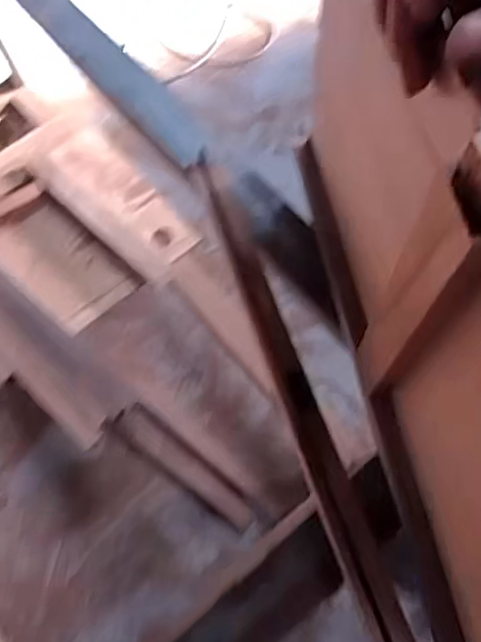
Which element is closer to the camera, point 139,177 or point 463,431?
point 463,431

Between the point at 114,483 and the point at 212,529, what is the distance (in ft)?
0.78

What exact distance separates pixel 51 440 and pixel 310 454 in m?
0.90

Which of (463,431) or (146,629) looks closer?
(463,431)

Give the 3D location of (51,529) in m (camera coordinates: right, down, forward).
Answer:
(-0.378, 0.410, 1.190)

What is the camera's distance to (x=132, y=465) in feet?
4.26

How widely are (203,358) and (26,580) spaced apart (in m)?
0.54

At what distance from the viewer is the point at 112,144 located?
1243mm

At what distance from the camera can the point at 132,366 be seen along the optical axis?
1271mm

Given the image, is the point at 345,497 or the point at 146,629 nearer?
the point at 345,497

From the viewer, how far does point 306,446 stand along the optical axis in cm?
49.1

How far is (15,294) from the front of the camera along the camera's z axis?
1.08m

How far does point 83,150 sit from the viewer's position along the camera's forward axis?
121.5 cm

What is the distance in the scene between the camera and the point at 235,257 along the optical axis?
537mm

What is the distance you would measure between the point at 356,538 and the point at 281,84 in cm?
121.7

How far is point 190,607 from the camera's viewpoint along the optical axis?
1.11 m

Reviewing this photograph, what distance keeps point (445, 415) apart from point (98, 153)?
1.04 meters

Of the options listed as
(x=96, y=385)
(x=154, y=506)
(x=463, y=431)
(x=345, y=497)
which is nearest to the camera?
(x=463, y=431)

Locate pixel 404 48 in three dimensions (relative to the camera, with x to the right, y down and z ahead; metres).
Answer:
(0.072, -0.122, 0.264)

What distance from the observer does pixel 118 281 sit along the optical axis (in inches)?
44.05

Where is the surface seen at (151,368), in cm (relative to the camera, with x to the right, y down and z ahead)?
(-19.1, 9.6, 125.8)

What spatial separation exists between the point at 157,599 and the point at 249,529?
0.21 meters

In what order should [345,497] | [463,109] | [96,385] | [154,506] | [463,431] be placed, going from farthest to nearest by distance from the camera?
[154,506] → [96,385] → [345,497] → [463,431] → [463,109]
